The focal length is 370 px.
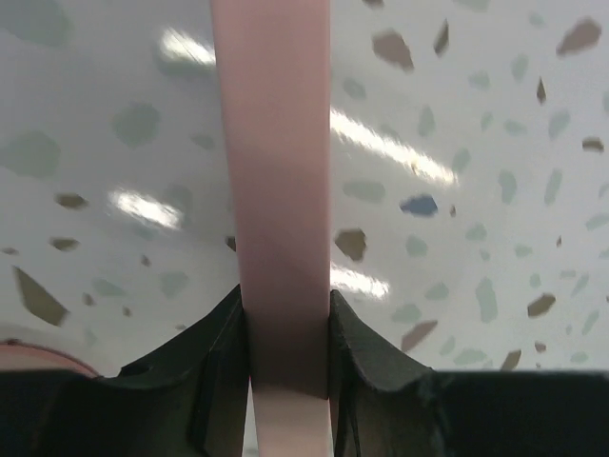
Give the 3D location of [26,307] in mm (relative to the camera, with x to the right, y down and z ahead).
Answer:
(-130, 35, 168)

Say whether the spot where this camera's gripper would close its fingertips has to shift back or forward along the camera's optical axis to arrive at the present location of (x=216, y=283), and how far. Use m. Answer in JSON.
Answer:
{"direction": "forward", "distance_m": 0.032}

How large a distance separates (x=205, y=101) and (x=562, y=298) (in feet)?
0.756

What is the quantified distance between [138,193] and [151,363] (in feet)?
0.334

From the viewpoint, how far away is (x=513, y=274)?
210mm

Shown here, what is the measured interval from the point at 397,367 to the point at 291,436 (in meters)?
0.075

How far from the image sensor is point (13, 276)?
162 millimetres

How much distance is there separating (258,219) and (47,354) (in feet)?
0.499

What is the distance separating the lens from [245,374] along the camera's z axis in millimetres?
108

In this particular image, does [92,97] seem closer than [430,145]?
Yes

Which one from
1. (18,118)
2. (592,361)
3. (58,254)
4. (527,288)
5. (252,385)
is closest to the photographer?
(252,385)

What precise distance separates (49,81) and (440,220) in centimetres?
18.0

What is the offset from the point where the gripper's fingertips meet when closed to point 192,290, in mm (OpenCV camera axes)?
(-49, 4, 31)

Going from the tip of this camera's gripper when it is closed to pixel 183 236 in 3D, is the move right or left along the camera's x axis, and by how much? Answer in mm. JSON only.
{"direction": "left", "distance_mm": 50}

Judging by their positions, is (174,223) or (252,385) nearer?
(252,385)

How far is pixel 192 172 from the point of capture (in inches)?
6.28

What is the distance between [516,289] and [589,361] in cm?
9.4

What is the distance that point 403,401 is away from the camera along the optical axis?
0.038 metres

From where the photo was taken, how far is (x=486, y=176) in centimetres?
18.5

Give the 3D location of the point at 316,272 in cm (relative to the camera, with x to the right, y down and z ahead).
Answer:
(0.2, 1.1, 10.4)

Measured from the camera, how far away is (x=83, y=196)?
0.155 metres

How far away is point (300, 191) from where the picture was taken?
0.307 feet

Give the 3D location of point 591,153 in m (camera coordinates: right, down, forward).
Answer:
(0.146, -0.040, 0.191)

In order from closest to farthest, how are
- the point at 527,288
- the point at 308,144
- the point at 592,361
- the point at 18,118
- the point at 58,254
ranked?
the point at 308,144
the point at 18,118
the point at 58,254
the point at 527,288
the point at 592,361

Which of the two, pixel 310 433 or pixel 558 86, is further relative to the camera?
pixel 558 86

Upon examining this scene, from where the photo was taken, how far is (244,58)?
8.0 cm

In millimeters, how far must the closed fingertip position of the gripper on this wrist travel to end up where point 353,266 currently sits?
52
